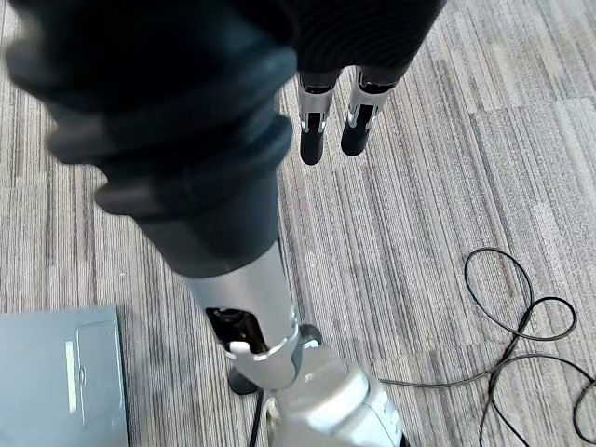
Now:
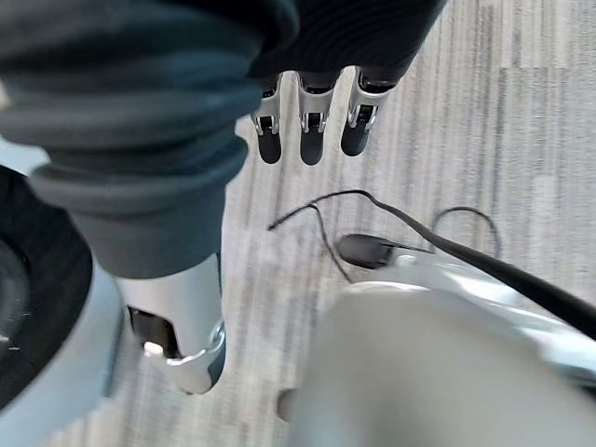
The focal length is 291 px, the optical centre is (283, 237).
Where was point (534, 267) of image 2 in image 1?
[564, 289]
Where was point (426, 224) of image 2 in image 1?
[457, 273]
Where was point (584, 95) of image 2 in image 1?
[543, 125]
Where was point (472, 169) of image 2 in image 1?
[479, 210]
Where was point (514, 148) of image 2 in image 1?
[506, 183]
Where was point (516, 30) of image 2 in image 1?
[470, 78]
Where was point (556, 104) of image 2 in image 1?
[524, 137]
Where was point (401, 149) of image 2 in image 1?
[409, 204]
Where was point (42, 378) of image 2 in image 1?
out of view
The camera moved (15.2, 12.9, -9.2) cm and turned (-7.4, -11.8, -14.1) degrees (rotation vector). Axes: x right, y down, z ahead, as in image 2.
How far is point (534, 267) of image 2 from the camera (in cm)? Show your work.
Same point in image 1: (564, 289)
Lens distortion: small
Corrected for the turn = (564, 289) rotated by (7.4, 11.8, 14.1) degrees = (672, 349)
Disparity in x = 672 - 534 = 138 px
Pixels from centre = 672 - 283 = 389 px
Depth = (focal length * move right - pixels from centre * move ahead) / disparity = (291 * 15.2 - 389 * (-9.2)) / 138 = (4423.2 - (-3578.8)) / 138 = 8002 / 138 = 58.0 cm
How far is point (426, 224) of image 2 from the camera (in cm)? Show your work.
Same point in image 1: (457, 273)
Lens distortion: small
Corrected for the turn = (457, 273) rotated by (7.4, 11.8, 14.1) degrees = (534, 293)
Disparity in x = 534 - 426 = 108 px
Pixels from centre = 534 - 283 = 251 px
Depth = (focal length * move right - pixels from centre * move ahead) / disparity = (291 * 15.2 - 251 * (-9.2)) / 108 = (4423.2 - (-2309.2)) / 108 = 6732.4 / 108 = 62.3 cm
